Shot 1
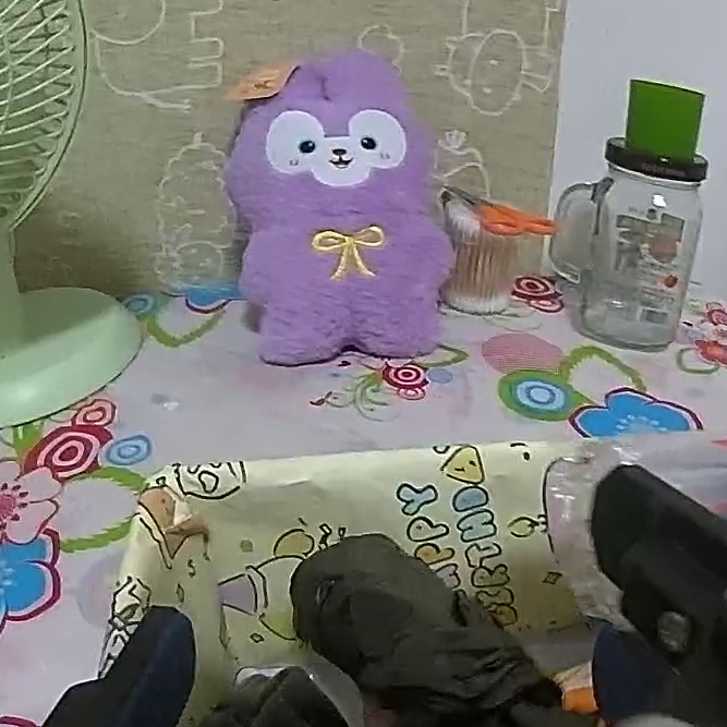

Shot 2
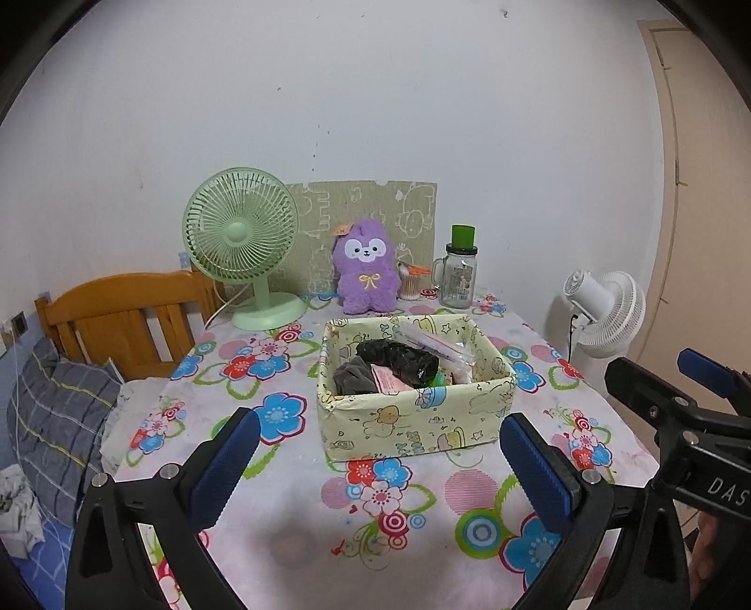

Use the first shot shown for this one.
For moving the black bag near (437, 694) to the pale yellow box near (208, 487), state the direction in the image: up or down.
Up.
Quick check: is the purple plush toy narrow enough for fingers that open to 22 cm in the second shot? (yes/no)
Yes.
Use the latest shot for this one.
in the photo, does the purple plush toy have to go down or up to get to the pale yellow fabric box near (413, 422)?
Down.
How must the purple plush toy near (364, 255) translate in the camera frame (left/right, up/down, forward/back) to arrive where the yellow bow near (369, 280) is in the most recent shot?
Right 1.2 cm, down 5.8 cm, back 0.8 cm.
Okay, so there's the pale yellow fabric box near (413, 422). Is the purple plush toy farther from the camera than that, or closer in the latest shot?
Farther.
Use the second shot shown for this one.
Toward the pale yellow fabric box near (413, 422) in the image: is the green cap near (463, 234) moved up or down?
Down.
